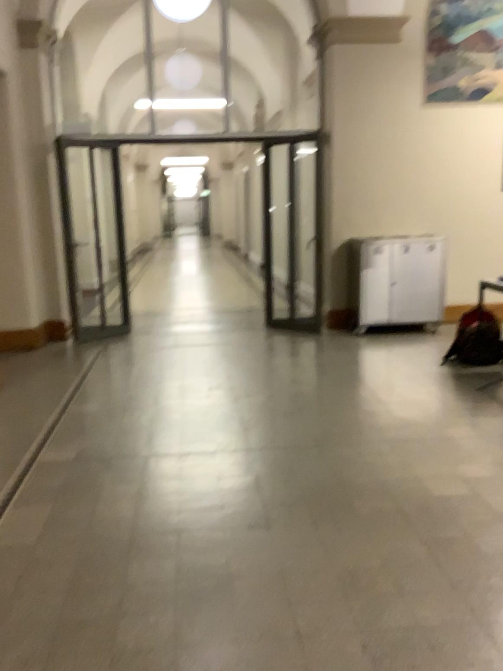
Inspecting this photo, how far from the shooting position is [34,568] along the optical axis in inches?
106

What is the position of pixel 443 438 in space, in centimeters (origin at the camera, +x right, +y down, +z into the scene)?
(113, 61, 407)

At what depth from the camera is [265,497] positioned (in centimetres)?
333

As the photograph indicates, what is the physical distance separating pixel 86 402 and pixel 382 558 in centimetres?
283

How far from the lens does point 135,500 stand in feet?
10.9

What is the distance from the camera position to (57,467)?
12.4 ft

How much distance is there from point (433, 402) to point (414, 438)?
767 millimetres

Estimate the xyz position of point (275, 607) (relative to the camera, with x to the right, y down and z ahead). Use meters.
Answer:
(0.08, 0.95, 2.40)

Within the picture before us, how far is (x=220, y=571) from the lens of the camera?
2654mm

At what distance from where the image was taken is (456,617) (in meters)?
2.32

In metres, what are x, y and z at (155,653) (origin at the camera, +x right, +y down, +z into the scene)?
(-0.30, 1.00, 2.15)

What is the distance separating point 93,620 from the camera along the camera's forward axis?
234 cm

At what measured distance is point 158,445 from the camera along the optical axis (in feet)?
13.5

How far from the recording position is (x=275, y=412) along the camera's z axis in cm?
467
